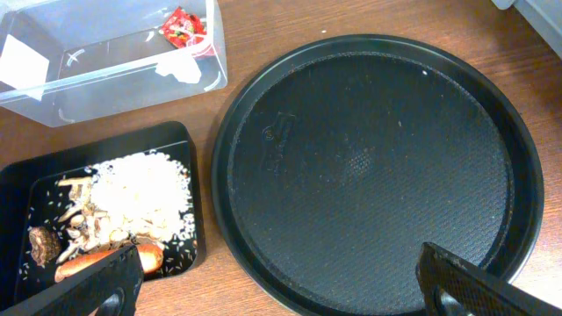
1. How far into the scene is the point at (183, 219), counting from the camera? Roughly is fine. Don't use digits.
thirty-five centimetres
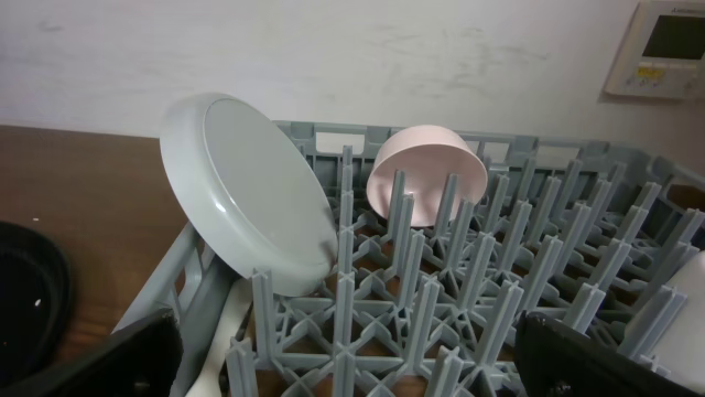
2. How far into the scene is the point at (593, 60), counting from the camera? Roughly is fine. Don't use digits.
fifty-three centimetres
